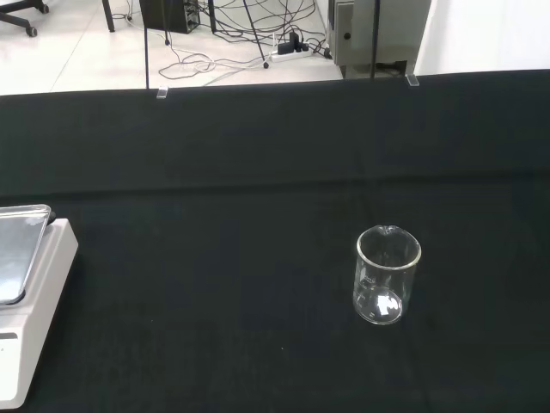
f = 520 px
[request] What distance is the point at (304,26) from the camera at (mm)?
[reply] about 2891mm
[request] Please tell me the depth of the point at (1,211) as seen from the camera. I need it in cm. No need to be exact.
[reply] about 65cm
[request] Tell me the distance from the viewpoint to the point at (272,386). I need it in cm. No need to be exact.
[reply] about 55cm
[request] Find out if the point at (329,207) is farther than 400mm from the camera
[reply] yes
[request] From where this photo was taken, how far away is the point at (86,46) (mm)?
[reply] about 2697mm
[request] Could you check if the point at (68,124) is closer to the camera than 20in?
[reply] no
